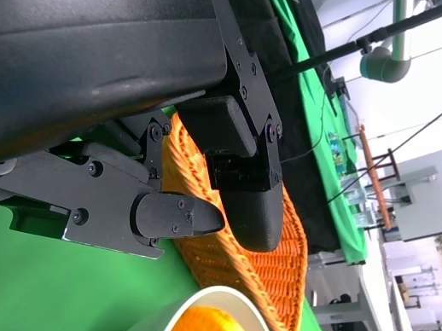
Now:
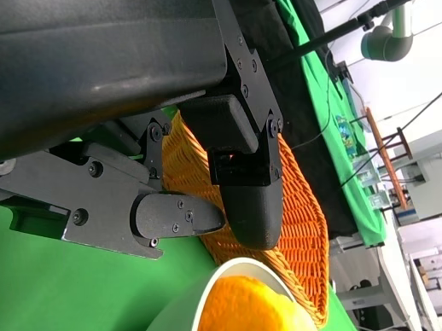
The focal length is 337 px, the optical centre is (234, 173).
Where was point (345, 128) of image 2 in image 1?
[336, 145]
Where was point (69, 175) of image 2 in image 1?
on the gripper
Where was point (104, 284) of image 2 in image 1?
[78, 295]
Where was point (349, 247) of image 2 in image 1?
[331, 263]
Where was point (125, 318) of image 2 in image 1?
[95, 330]
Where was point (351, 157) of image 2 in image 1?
[340, 174]
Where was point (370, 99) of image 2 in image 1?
[365, 117]
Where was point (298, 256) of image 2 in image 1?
[275, 274]
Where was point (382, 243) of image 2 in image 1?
[363, 261]
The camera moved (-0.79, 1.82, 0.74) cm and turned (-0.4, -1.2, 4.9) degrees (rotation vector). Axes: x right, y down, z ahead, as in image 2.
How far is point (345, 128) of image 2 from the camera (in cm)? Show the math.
Same point in image 1: (336, 145)
Lens distortion: small
With the camera's turn undone = (336, 145) rotated by (0.4, 1.2, -4.9) degrees = (341, 133)
Disparity in y = 133 − 128 = 5 px, too small to triangulate
Estimated depth ≈ 105.3 cm
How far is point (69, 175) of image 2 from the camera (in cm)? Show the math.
Same point in image 1: it moves with the camera, so can't triangulate
Estimated depth ≈ 8.3 cm
